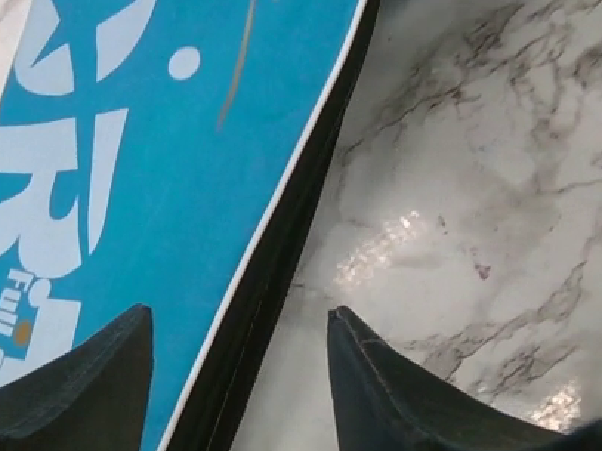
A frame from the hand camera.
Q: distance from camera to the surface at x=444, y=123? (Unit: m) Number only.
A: 0.311
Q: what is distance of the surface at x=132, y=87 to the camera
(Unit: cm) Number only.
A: 26.6
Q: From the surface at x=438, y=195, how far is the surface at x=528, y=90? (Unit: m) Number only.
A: 0.076
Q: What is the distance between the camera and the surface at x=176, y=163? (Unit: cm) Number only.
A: 24.5
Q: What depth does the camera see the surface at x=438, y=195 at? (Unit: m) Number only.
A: 0.299
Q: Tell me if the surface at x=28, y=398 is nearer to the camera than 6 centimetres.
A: nope
